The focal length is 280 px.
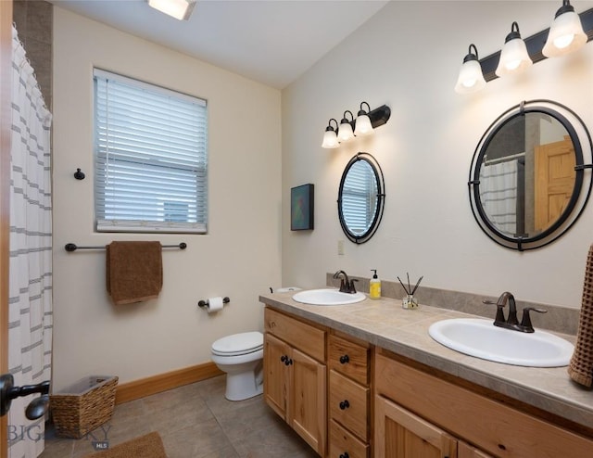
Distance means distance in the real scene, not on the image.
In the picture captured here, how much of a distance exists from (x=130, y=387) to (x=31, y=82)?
2051 mm

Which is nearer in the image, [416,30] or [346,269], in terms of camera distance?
[416,30]

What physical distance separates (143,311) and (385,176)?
206 cm

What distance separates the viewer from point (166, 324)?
7.40ft

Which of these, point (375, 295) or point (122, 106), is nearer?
point (375, 295)

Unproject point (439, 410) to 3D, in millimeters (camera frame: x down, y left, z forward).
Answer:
(587, -464, 905)

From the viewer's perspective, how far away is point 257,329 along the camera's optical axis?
273 centimetres

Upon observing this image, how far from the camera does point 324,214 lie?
2.31 metres

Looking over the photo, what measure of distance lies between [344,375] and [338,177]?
4.62 feet

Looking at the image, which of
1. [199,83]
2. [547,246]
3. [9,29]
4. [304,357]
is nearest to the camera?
[9,29]

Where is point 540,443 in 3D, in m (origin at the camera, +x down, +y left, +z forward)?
(0.54, -0.61, 0.70)

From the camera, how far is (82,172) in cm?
194

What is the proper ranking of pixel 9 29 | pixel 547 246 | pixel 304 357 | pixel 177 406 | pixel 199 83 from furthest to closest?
pixel 199 83 → pixel 177 406 → pixel 304 357 → pixel 547 246 → pixel 9 29

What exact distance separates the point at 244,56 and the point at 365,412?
2632 mm

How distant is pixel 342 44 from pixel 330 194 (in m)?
1.15

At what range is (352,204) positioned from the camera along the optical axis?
2.06m

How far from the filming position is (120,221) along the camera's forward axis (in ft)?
6.89

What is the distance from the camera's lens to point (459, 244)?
1.44 meters

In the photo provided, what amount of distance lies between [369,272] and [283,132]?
1.74 metres

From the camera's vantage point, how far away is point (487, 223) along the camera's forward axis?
4.34ft

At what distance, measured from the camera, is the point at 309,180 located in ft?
8.15

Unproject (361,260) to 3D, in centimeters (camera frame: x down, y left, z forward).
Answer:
(22, -46, 197)

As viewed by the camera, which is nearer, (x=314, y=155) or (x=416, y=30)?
(x=416, y=30)
